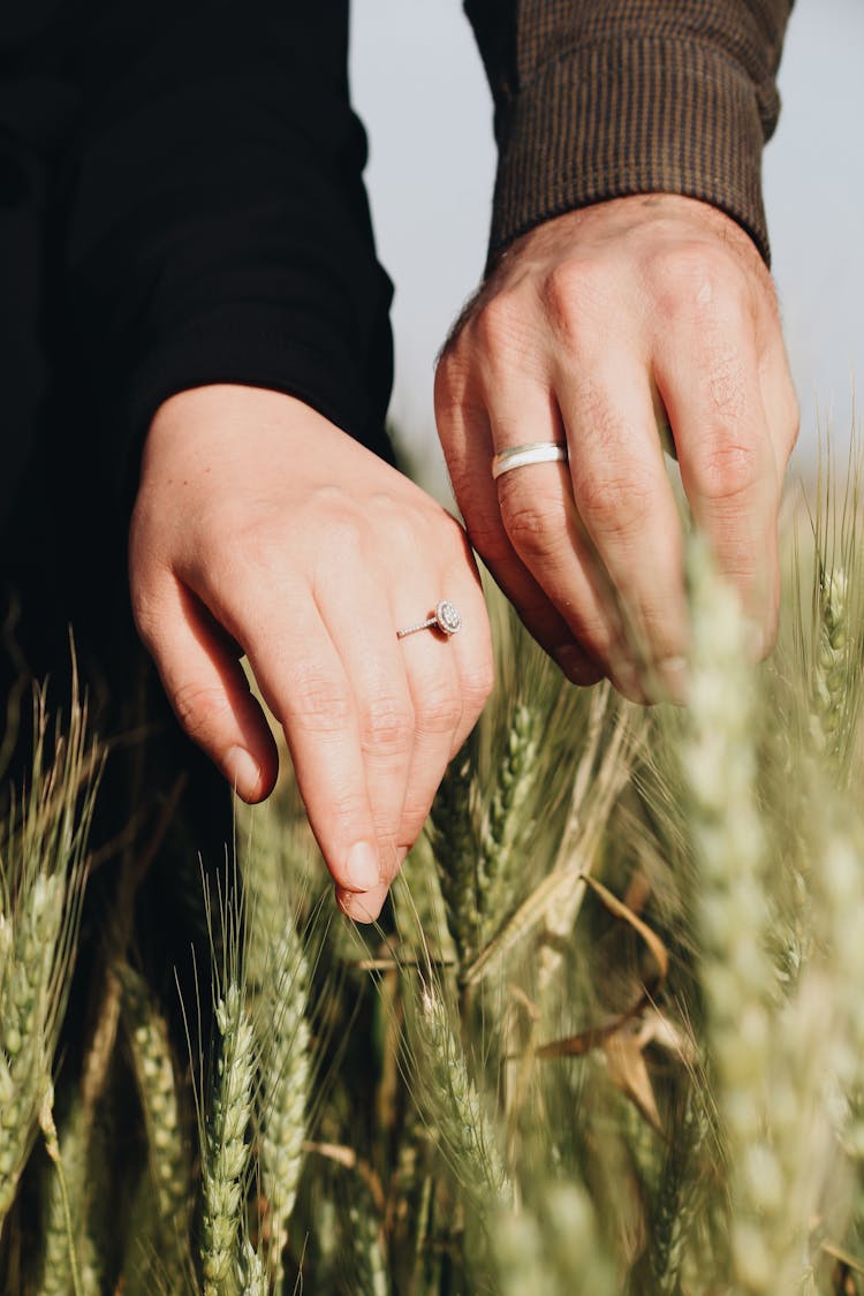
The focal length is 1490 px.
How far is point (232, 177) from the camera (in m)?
0.49
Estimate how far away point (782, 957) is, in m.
0.35
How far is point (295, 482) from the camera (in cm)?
38.4
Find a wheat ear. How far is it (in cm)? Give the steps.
Location: (160, 1119)
Edges: (130, 968), (181, 1285)
Apparent size = sqrt((181 - 130)^2 + (1285 - 968)^2) = 321 px
True size ≈ 9.3 cm
Distance = focal length * true size / apparent size = 1490 * 9.3 / 321 = 43.2 cm
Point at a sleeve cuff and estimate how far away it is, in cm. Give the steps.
Location: (630, 136)
Edges: (500, 154), (762, 118)
Apparent size = sqrt((762 - 500)^2 + (154 - 118)^2) = 264 px
True size ≈ 8.2 cm
Distance = focal length * true size / apparent size = 1490 * 8.2 / 264 = 46.3 cm
